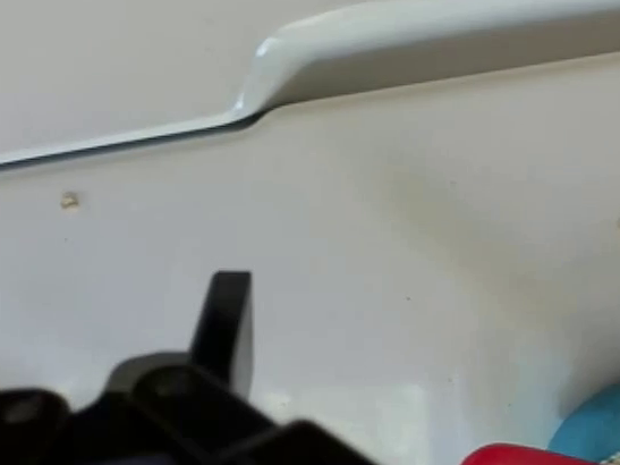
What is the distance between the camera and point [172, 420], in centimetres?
Approximately 10.8 cm.
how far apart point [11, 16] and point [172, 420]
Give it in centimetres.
Approximately 20.0 cm.
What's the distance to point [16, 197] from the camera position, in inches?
Approximately 11.9 in.
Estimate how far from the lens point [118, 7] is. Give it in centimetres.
Approximately 26.2 cm.
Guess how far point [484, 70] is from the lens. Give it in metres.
Approximately 0.269 m.
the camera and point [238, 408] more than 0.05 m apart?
Yes.
